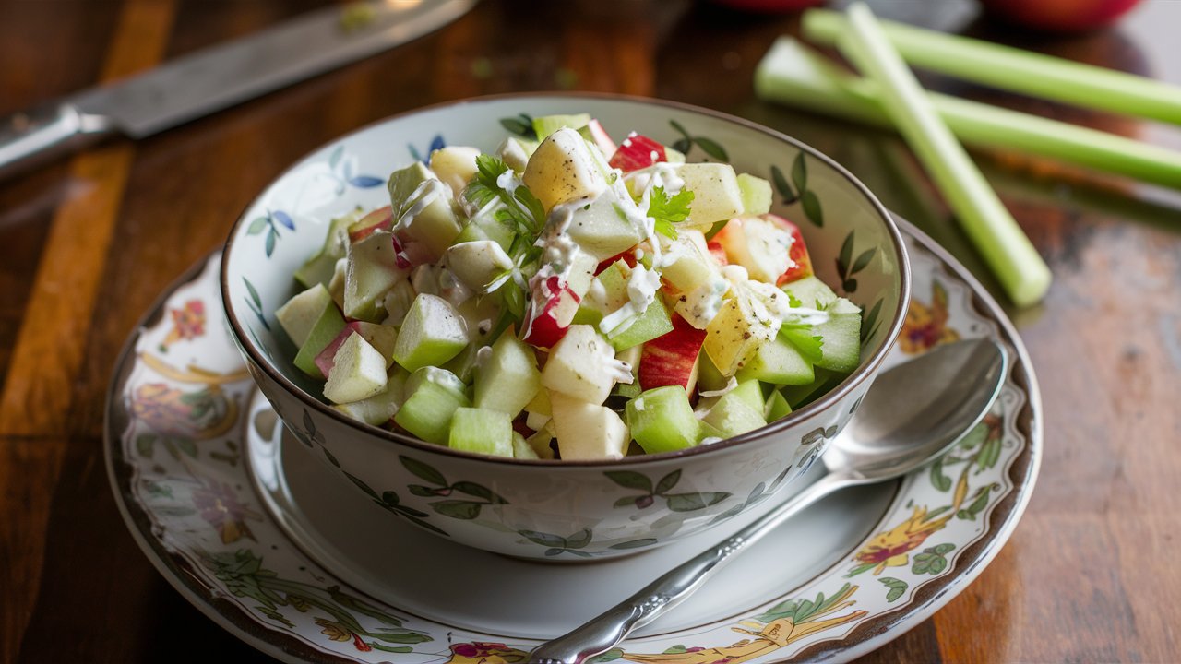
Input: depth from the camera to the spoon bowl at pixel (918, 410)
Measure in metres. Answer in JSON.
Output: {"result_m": 0.414}
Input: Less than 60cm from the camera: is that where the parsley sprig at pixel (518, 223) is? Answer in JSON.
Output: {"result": true}
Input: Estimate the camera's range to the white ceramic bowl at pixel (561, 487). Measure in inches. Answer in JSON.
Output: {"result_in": 13.1}
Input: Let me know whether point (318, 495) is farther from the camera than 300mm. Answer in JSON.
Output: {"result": true}
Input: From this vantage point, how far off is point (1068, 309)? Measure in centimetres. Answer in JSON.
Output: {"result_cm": 49.5}
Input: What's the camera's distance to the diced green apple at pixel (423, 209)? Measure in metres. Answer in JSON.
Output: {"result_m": 0.375}
